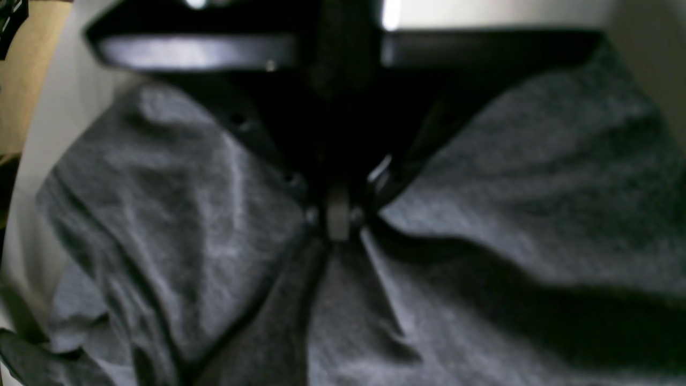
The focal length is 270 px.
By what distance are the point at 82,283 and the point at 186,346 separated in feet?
0.28

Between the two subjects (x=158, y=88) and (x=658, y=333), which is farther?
(x=158, y=88)

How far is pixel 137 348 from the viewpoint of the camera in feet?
0.50

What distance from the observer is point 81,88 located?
154mm

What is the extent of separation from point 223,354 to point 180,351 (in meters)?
0.03

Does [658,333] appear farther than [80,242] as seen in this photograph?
No

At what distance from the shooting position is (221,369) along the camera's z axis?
136 millimetres

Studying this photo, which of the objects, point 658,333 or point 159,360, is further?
point 159,360

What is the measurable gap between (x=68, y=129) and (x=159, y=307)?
4.50 inches

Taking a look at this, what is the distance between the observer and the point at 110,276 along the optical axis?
155mm

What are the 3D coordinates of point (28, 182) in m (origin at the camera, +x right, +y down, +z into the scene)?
(-0.209, -0.007, 0.186)

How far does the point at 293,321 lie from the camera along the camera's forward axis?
12.5 cm

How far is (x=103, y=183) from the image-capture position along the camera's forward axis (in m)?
0.16

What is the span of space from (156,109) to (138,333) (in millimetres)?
117

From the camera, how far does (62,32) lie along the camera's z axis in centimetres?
15.1

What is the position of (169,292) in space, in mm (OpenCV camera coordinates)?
(-86, 50, 143)

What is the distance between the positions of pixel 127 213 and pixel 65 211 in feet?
0.13

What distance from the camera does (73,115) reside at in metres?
0.16

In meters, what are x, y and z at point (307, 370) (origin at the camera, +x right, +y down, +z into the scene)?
(-0.015, 0.076, 0.121)

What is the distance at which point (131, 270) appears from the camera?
152 mm

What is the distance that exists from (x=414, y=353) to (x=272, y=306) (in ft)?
0.21
